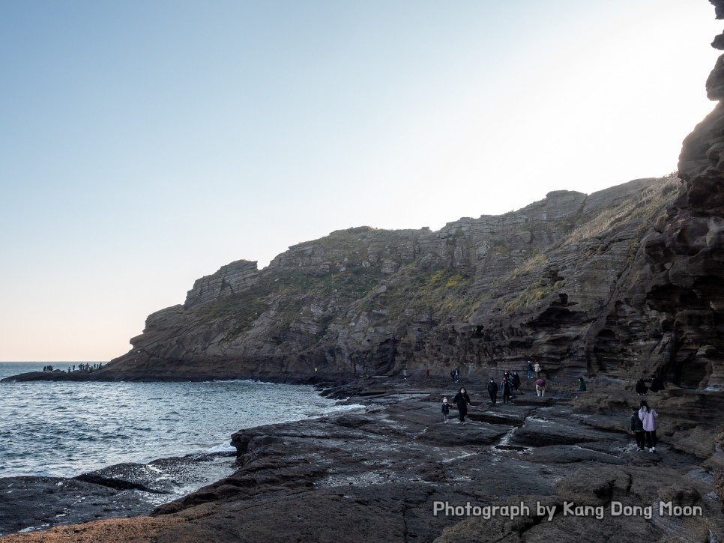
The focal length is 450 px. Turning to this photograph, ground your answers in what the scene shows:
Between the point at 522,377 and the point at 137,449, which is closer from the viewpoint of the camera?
the point at 137,449

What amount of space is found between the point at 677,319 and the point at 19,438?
114 feet

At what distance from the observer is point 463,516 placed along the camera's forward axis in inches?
365

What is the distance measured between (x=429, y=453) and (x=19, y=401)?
59777mm

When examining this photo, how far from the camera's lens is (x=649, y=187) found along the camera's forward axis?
5025cm

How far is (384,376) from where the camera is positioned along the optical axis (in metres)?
63.0

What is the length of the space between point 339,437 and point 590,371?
55.6ft

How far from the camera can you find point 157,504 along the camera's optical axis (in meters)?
12.8

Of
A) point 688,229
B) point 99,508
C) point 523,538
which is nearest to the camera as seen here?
point 523,538

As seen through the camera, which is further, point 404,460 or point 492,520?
point 404,460

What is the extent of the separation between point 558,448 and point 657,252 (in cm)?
881

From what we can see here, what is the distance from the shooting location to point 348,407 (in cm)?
3819

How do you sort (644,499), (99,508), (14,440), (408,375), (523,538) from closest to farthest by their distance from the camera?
(523,538), (644,499), (99,508), (14,440), (408,375)

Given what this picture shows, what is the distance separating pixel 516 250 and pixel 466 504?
6590 cm

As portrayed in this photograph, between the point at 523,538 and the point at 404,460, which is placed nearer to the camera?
the point at 523,538

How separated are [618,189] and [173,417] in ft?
211

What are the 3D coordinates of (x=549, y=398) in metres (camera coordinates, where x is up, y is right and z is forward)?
(-7.42, 10.99, 26.45)

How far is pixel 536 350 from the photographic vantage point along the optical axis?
34.5 m

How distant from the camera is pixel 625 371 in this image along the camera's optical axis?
82.1ft

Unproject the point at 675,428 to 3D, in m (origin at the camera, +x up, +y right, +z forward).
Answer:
(-5.56, 11.13, 16.03)

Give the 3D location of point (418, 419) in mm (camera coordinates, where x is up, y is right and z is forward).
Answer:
(-7528, 2885, 23031)

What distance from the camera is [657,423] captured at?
16734 mm

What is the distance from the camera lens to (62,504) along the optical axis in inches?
502
